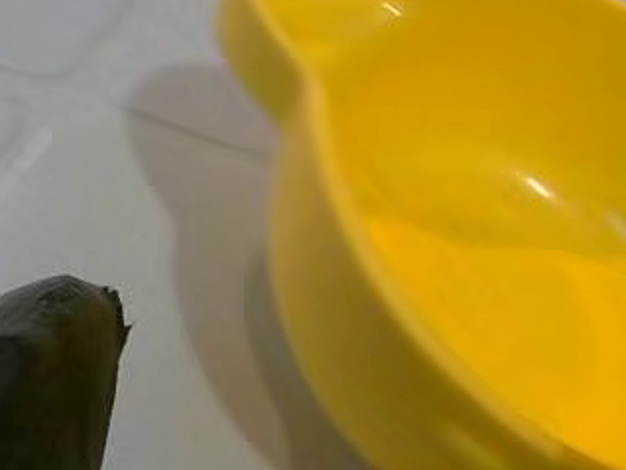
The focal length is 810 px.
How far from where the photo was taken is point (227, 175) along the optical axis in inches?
6.69

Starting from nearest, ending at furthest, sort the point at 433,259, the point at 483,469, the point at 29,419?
the point at 29,419 → the point at 483,469 → the point at 433,259

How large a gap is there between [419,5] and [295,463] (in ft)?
0.329

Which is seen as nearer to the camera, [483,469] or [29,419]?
[29,419]

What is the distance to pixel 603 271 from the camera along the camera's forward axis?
194mm

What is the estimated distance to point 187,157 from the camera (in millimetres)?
169

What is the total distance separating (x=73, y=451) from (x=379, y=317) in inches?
1.70

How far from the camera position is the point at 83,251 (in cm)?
14.9

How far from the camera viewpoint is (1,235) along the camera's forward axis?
0.146 metres

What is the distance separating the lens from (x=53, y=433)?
7.9cm

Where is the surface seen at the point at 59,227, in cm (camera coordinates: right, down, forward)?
(-4.6, -0.1, 15.0)

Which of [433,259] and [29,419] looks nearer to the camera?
[29,419]

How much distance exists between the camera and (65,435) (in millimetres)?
81

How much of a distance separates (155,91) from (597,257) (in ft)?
0.363

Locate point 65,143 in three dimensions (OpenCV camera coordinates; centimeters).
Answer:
(-4.8, -1.8, 16.2)

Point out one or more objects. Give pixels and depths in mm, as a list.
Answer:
- bowl (533, 261): 189 mm

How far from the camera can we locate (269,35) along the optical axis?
136 mm
